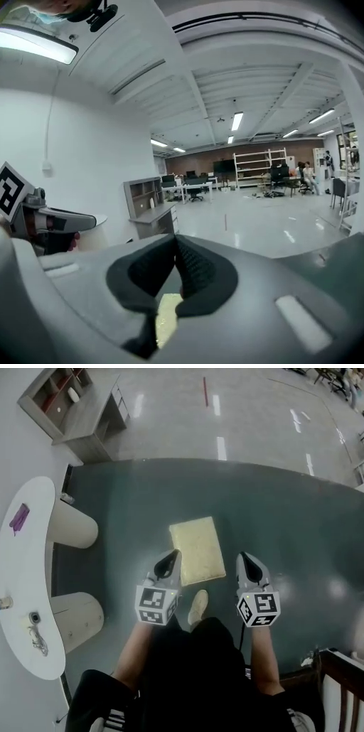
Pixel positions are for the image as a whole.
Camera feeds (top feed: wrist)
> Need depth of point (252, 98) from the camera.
196 cm or so.
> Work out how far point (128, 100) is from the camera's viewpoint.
It's roughly 171 cm from the lens.
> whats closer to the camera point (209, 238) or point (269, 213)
It looks like point (209, 238) is nearer.
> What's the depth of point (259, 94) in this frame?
Looks like 179 cm.
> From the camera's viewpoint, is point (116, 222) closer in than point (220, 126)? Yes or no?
Yes.
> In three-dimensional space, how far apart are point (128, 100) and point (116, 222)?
Somewhere around 229 cm.
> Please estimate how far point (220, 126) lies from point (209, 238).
Close to 378 cm.
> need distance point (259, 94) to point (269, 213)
Roughly 296 cm in a straight line.
